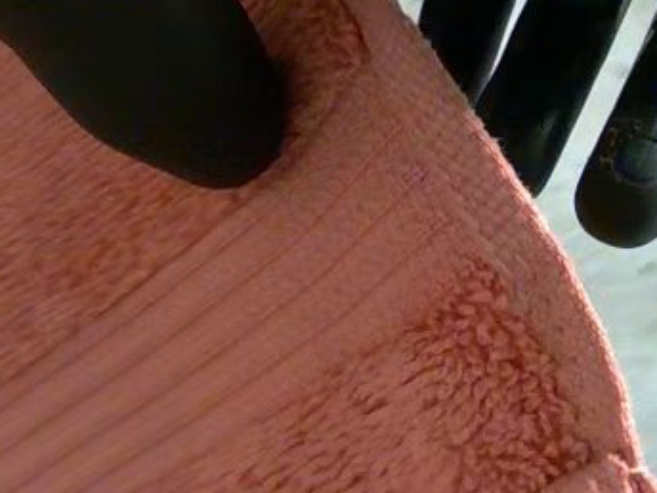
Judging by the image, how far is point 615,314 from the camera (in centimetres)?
68.4

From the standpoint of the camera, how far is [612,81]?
2.526ft

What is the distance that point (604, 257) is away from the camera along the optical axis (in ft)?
2.29

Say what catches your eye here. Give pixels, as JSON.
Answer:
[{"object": "towel", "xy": [136, 406]}]

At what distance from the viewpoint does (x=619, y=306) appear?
0.69 m
